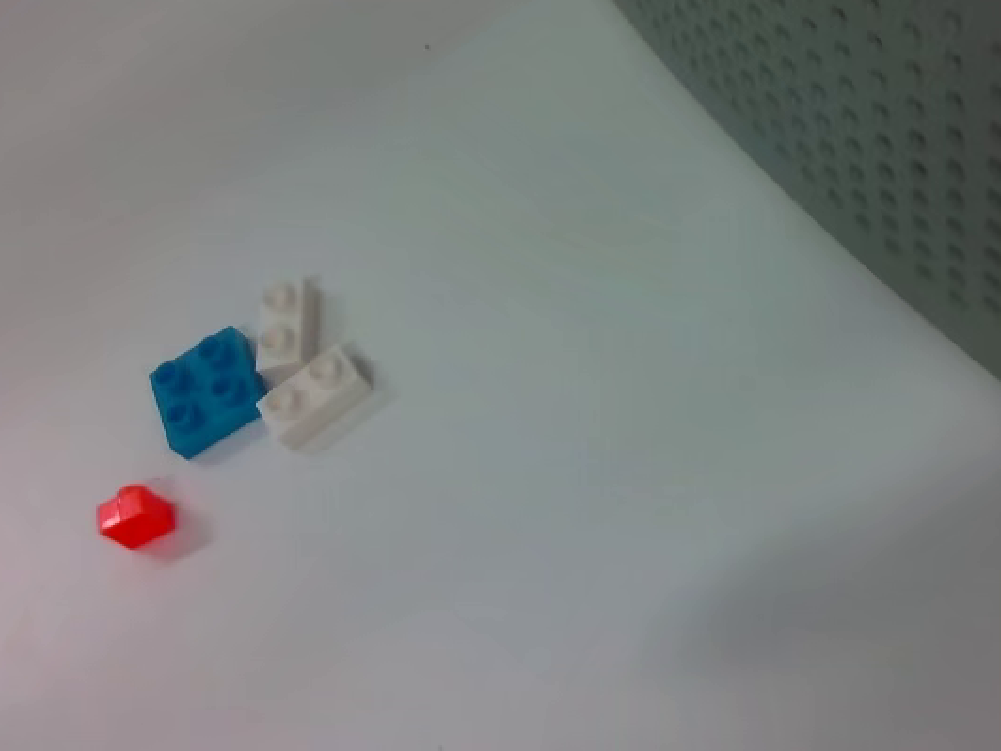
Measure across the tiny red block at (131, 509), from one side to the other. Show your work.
Physical span ~ 1.8 cm
Edges: (120, 488), (147, 540)
Span in pixels = sqrt((147 - 120)**2 + (540 - 488)**2) = 59 px
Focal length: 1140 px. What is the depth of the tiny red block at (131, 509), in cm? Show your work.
Depth = focal length * physical span / span in pixels = 1140 * 1.8 / 59 = 34.8 cm
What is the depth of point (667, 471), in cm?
30.4
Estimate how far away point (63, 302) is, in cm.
40.9
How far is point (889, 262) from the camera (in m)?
0.282
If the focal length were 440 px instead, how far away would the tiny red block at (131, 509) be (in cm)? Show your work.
Depth = focal length * physical span / span in pixels = 440 * 1.8 / 59 = 13.4 cm
